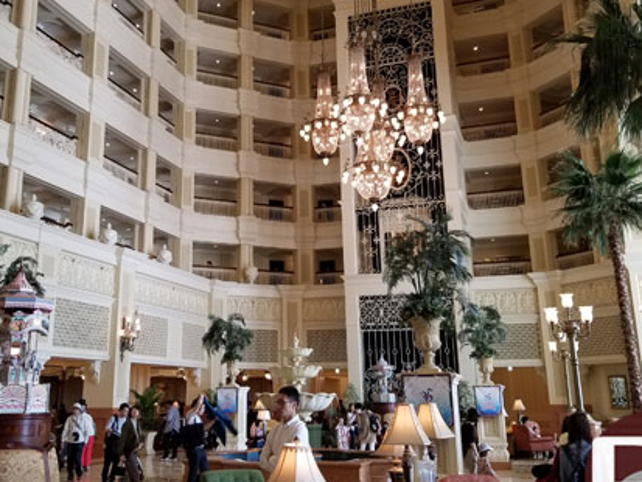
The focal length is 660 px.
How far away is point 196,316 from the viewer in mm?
19080

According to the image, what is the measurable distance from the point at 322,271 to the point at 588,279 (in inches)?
347

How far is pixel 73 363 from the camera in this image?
1623cm

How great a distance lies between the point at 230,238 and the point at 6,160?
355 inches

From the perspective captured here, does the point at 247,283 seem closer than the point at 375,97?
No

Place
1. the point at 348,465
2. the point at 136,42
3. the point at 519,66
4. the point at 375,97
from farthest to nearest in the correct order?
1. the point at 519,66
2. the point at 136,42
3. the point at 375,97
4. the point at 348,465

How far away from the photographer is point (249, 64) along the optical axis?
72.6 feet

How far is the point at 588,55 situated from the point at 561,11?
14957 millimetres

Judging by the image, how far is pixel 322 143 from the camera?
10.9m

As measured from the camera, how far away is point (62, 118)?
18757 millimetres

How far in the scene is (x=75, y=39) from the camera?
18421 mm

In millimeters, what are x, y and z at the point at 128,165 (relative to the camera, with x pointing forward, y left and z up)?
(20510, 6105, 2389)

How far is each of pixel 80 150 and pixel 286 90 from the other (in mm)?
9686

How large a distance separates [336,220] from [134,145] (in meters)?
8.20

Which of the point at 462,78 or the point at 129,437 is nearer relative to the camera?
the point at 129,437

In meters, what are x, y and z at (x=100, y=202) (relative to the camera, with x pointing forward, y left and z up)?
(15.62, 5.33, 0.92)

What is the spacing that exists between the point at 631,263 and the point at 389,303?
20.9ft

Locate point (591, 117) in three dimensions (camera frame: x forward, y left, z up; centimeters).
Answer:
(812, -318, 147)

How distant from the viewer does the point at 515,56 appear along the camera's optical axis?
22.0 m

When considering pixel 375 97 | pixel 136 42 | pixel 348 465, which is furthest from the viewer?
pixel 136 42

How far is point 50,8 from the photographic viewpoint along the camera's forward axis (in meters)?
14.7

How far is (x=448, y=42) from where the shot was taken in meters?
21.3

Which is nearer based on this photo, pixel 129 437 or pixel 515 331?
pixel 129 437
